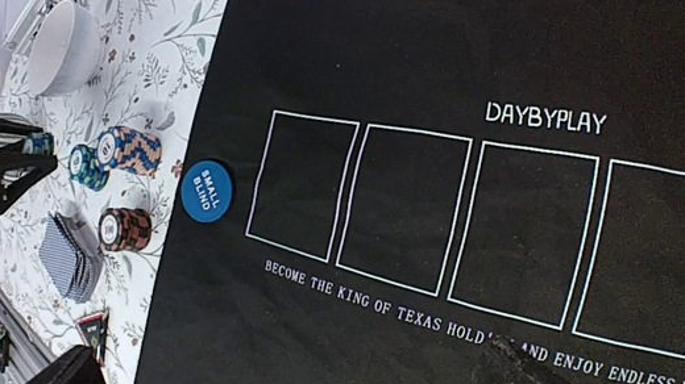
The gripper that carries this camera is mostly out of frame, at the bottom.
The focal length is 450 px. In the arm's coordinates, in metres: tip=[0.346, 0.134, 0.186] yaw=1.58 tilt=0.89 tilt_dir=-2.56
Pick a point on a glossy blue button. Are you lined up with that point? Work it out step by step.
Glossy blue button: at (207, 184)
Going straight down, the gripper lands at: (461, 297)
Gap right in the image ≈ -0.186 m
Gap up in the image ≈ 0.089 m
Image right, in the arm's axes = (cos(yaw), sin(yaw)) = (cos(1.58), sin(1.58)) = (-0.009, 1.000)
Image up, in the arm's axes = (-sin(yaw), cos(yaw)) = (-1.000, -0.009)
Move = gap right · image right + gap up · image up = -0.186 · (-0.009, 1.000) + 0.089 · (-1.000, -0.009) = (-0.087, -0.187) m
Target = tip + move = (0.346, 0.134) + (-0.087, -0.187) = (0.259, -0.053) m
Length of the move = √((-0.087)² + (-0.187)²) = 0.206 m
Lined up (within 0.02 m)? 0.206 ≥ 0.02, so no
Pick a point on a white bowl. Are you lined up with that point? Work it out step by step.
White bowl: at (66, 54)
Going straight down, the gripper lands at: (461, 297)
Gap right in the image ≈ -0.356 m
Gap up in the image ≈ 0.240 m
Image right, in the arm's axes = (cos(yaw), sin(yaw)) = (cos(1.58), sin(1.58)) = (-0.009, 1.000)
Image up, in the arm's axes = (-sin(yaw), cos(yaw)) = (-1.000, -0.009)
Move = gap right · image right + gap up · image up = -0.356 · (-0.009, 1.000) + 0.240 · (-1.000, -0.009) = (-0.237, -0.358) m
Target = tip + move = (0.346, 0.134) + (-0.237, -0.358) = (0.109, -0.224) m
Length of the move = √((-0.237)² + (-0.358)²) = 0.429 m
Lined up (within 0.02 m)? 0.429 ≥ 0.02, so no
